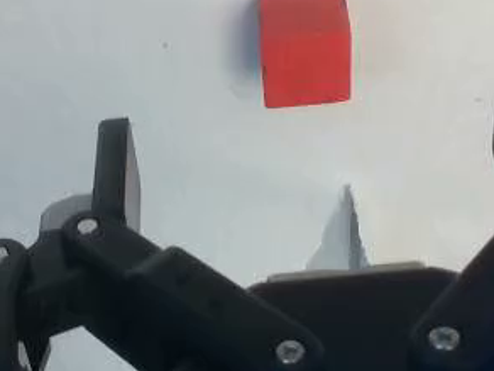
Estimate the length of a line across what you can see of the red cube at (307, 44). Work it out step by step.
Real span ≈ 4.8 cm
Edge pixels: (261, 49), (351, 41)
Apparent span = sqrt((351 - 261)^2 + (49 - 41)^2) = 90 px
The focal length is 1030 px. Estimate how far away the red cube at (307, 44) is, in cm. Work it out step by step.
Distance from the camera = focal length * real span / apparent span = 1030 * 4.8 / 90 = 54.9 cm
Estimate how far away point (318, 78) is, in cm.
57.4
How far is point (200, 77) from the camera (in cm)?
63.8
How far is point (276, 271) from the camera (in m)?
0.759
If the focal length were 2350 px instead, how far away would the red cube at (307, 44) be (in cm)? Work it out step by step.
Distance from the camera = focal length * real span / apparent span = 2350 * 4.8 / 90 = 125.3 cm
